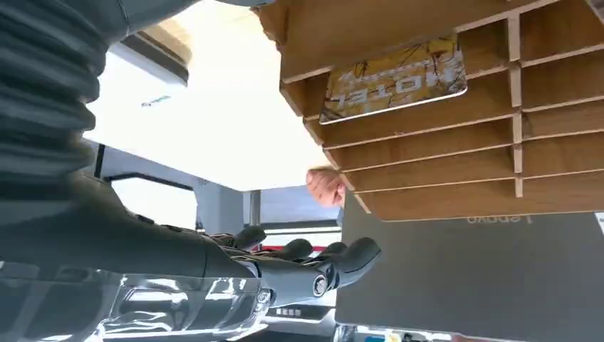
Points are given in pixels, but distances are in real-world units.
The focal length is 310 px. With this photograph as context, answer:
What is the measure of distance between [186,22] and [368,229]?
305mm

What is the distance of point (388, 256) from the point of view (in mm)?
370

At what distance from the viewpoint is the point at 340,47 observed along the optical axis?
0.136 m

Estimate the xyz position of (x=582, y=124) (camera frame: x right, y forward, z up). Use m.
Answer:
(0.130, 0.141, 0.023)

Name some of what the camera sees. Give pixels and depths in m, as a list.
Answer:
- card [393,85]: 0.112 m

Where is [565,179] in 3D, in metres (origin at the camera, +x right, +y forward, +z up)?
(0.154, 0.178, -0.003)

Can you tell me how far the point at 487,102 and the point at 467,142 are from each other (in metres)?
0.026

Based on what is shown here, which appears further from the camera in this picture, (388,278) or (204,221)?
(204,221)

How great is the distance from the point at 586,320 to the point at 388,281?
0.176 metres

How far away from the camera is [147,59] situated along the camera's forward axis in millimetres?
222

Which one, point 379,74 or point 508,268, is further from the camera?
point 508,268

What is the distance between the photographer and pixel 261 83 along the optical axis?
0.301 meters

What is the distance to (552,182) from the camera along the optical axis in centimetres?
18.1

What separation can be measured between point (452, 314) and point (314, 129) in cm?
26.6

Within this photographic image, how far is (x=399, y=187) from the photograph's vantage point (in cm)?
19.9

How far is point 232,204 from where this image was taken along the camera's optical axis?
157.6cm

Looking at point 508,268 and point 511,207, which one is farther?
point 508,268

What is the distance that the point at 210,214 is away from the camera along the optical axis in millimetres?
1510
